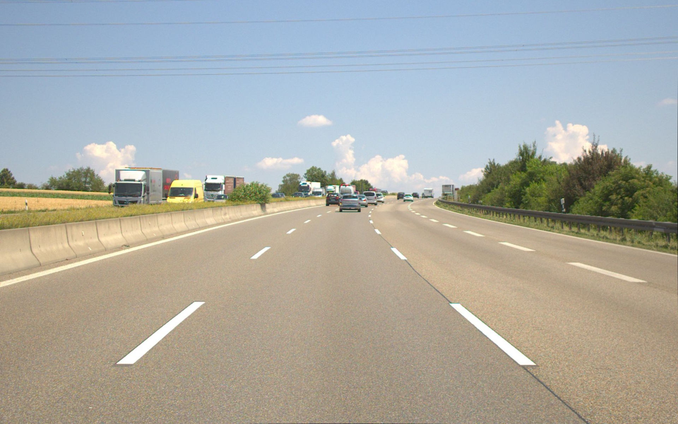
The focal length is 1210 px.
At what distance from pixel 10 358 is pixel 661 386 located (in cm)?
582

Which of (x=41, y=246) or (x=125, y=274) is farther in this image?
(x=41, y=246)

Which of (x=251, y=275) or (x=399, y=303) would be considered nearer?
(x=399, y=303)

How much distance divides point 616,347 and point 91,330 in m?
5.69

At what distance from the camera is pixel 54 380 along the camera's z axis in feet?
32.6

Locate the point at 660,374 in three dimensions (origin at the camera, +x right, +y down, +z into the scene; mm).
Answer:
(2864, 1469, 10715)

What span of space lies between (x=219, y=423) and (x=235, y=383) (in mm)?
1740

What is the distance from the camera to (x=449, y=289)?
64.8 feet

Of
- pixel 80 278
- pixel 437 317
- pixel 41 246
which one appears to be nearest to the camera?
pixel 437 317

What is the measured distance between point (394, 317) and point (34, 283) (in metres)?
7.87

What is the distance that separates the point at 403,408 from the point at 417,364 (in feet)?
7.45

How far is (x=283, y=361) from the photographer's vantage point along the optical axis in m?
11.2

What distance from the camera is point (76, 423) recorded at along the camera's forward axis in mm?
8080

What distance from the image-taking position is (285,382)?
9.92 m

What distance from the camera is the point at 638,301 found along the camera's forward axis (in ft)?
59.0

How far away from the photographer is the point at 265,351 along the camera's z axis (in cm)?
1186

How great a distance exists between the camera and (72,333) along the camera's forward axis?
13251 mm

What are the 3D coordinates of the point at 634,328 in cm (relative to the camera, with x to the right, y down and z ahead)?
(352, 141, 1431)

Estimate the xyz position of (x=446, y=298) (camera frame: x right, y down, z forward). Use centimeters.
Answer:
(165, 135, 1814)

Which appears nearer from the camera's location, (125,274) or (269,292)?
(269,292)

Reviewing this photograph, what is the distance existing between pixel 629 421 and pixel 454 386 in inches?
72.7

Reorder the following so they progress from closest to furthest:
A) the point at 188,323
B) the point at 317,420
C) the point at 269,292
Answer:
the point at 317,420, the point at 188,323, the point at 269,292

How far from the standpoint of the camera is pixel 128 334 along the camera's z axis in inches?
517
